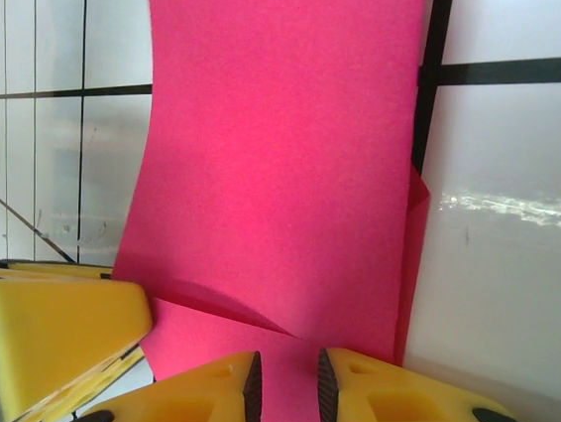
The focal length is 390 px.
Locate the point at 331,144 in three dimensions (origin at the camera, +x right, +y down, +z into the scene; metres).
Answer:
(0.011, -0.015, 0.088)

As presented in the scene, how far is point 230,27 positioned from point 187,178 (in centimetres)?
4.7

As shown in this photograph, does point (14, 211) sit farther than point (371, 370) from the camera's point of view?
Yes

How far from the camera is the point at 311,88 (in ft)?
0.298

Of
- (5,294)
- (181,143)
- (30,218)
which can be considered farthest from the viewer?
(30,218)

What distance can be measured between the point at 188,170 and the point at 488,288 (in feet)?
0.302

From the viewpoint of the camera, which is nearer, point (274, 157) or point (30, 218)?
point (274, 157)

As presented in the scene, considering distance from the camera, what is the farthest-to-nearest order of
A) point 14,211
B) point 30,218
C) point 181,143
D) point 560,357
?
point 14,211 > point 30,218 > point 181,143 > point 560,357

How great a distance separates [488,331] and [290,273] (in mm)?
45

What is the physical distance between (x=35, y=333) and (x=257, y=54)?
0.090 m

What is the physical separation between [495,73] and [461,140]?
1.3 cm

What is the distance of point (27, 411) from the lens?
0.093 meters

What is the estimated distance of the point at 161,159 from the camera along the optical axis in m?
0.138

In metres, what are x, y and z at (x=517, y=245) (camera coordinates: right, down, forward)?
(0.042, 0.006, 0.068)

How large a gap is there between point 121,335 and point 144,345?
36 millimetres

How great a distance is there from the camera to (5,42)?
0.350 m

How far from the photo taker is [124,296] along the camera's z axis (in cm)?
11.2

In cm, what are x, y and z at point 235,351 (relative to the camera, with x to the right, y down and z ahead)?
(-1.3, 4.1, 11.4)

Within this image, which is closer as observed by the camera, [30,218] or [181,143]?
[181,143]

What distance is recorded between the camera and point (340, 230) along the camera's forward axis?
88mm

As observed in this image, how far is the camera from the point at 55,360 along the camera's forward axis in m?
0.098

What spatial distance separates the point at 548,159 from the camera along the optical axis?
2.54 inches

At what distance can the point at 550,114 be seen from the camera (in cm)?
6.4
